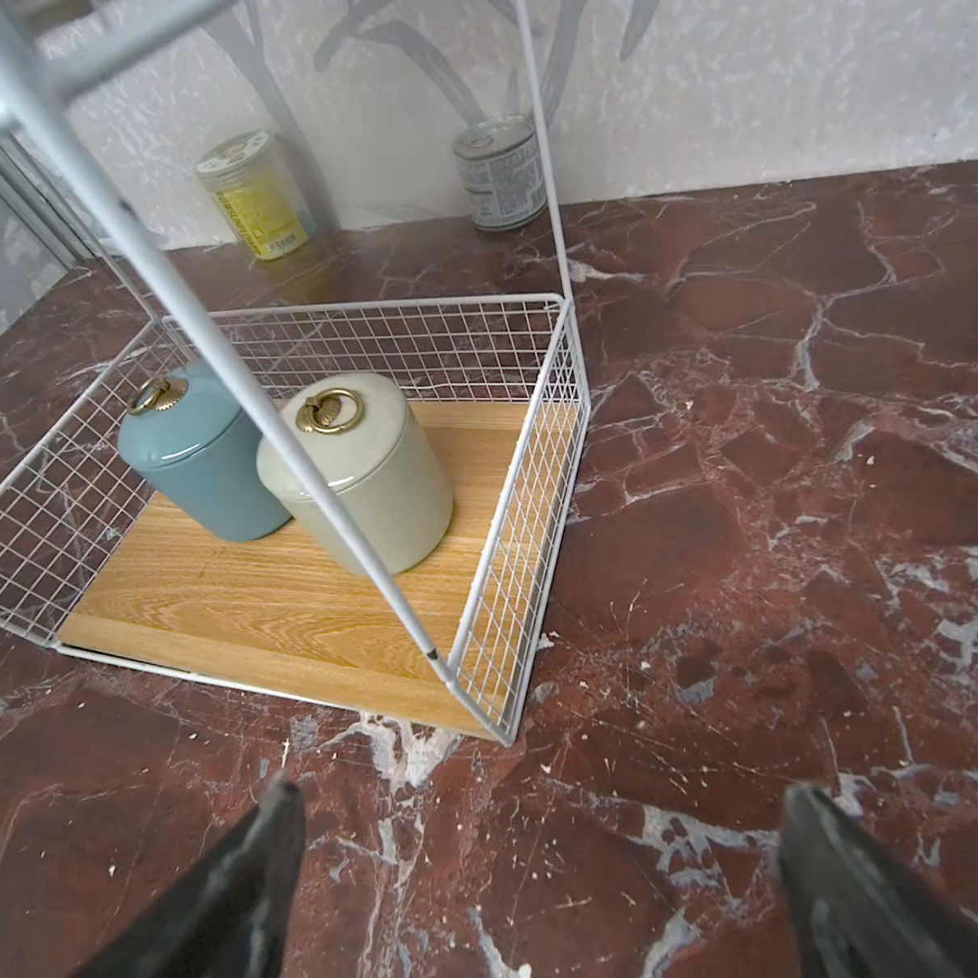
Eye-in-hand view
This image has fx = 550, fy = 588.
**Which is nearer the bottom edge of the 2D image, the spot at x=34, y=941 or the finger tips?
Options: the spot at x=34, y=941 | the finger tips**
the spot at x=34, y=941

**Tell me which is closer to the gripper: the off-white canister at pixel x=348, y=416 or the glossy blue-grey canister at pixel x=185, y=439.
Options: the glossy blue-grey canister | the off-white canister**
the off-white canister

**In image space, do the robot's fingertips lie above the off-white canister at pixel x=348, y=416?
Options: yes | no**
no

